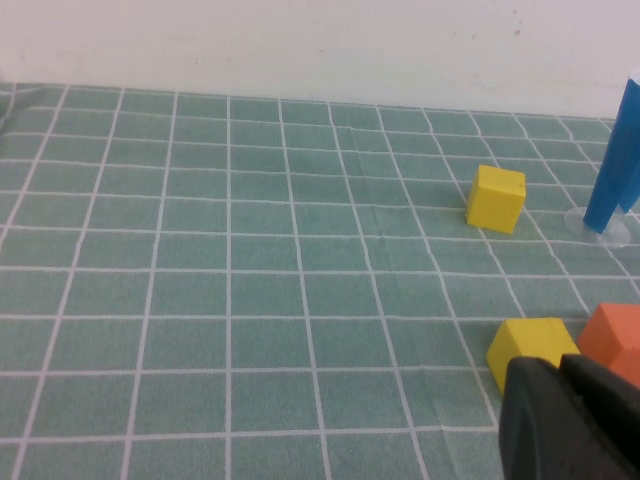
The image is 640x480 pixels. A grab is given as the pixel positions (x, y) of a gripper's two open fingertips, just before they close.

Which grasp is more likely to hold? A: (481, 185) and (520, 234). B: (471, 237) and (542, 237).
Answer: A

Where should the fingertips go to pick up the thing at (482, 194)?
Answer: [[454, 200], [527, 217]]

